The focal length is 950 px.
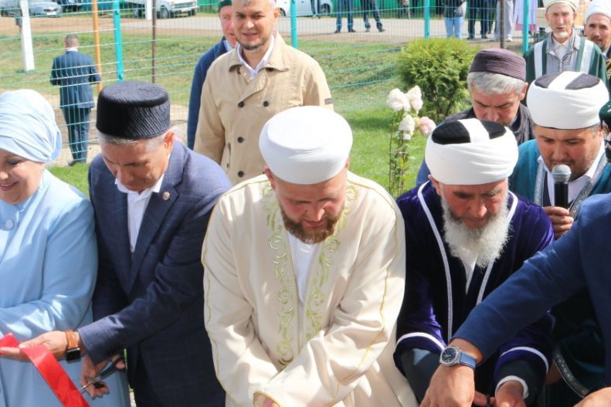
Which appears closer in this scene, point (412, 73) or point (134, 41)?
point (412, 73)

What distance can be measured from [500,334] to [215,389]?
4.01 ft

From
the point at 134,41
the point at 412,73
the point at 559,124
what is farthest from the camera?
the point at 134,41

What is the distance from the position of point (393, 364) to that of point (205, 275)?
69 cm

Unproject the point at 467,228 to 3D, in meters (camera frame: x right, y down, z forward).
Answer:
(0.52, 0.08, 3.05)

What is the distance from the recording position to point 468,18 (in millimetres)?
16036

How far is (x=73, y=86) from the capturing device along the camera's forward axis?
12753mm

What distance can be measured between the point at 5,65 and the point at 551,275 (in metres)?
20.9

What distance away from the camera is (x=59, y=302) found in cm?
347

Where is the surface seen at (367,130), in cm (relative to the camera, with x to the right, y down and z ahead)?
(83, -98, 1278)

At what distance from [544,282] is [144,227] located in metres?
1.45

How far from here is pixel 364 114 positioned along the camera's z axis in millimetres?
14057

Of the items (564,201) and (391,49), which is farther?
(391,49)

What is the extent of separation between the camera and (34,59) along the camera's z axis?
70.6ft

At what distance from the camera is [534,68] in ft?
20.6

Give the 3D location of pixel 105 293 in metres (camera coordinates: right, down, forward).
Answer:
(-0.76, 0.34, 3.62)

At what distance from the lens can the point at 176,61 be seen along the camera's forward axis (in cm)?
1735

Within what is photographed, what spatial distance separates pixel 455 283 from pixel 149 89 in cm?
126

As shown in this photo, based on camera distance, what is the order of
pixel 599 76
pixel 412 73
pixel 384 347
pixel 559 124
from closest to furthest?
pixel 384 347, pixel 559 124, pixel 599 76, pixel 412 73

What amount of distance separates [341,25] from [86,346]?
14649mm

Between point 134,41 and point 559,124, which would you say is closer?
point 559,124

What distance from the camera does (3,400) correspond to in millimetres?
3573

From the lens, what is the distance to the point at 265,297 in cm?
309
